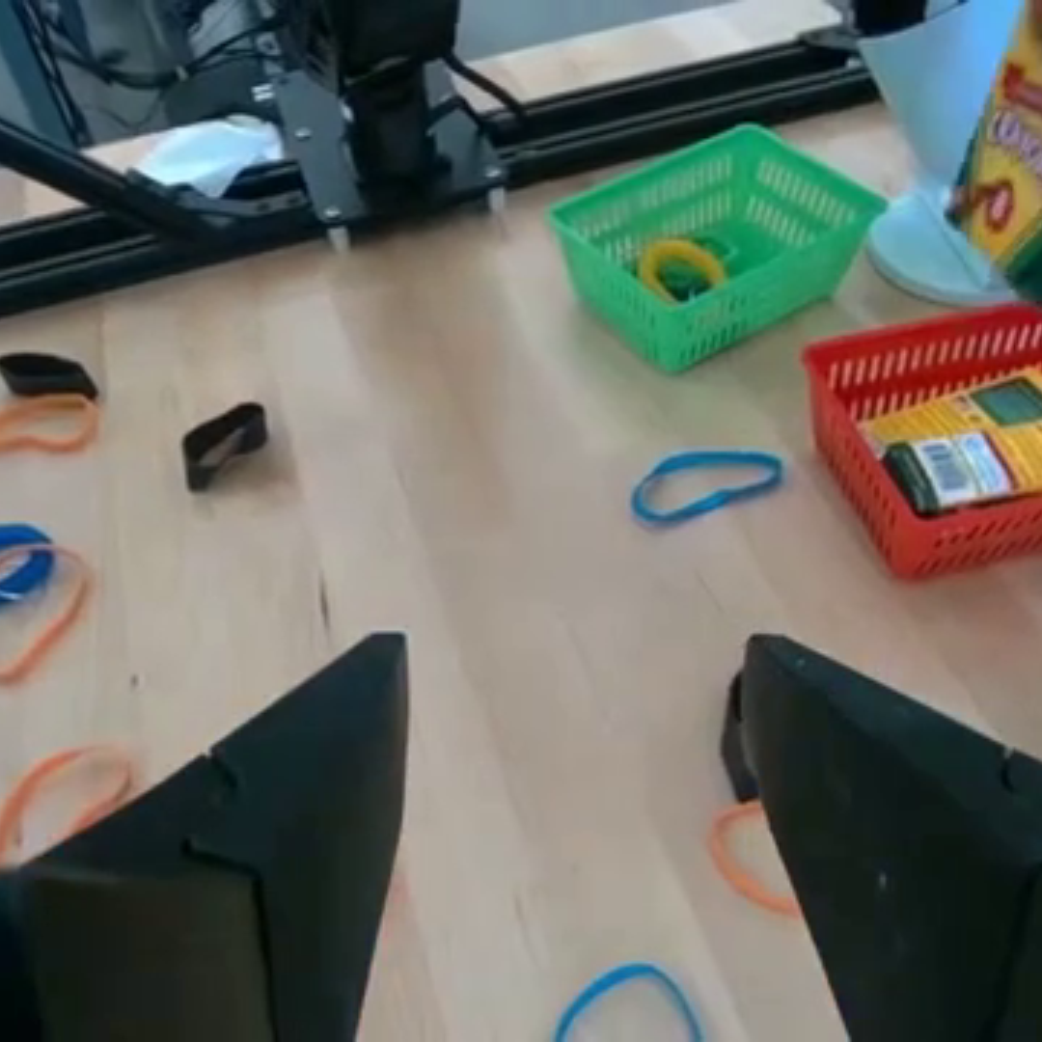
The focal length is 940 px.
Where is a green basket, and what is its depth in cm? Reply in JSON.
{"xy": [739, 189], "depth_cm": 57.6}
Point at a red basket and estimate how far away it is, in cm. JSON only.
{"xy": [881, 371], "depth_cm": 44.9}
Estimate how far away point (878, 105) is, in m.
0.669
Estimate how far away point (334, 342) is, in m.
0.547
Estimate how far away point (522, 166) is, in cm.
62.7
